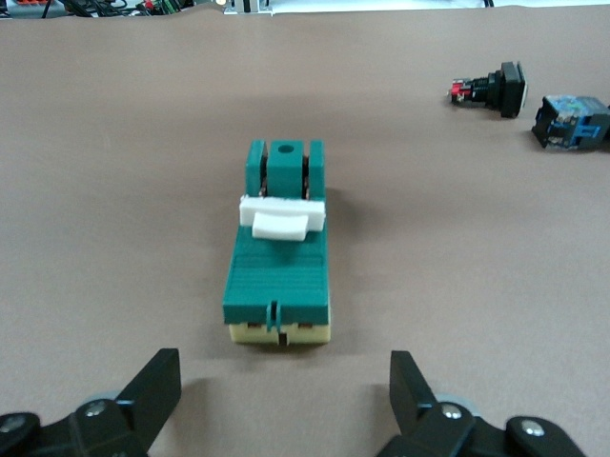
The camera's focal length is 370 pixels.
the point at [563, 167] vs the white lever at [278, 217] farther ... point at [563, 167]
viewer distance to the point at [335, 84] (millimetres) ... 394
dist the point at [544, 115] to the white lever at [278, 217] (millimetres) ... 256
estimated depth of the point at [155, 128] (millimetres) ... 322
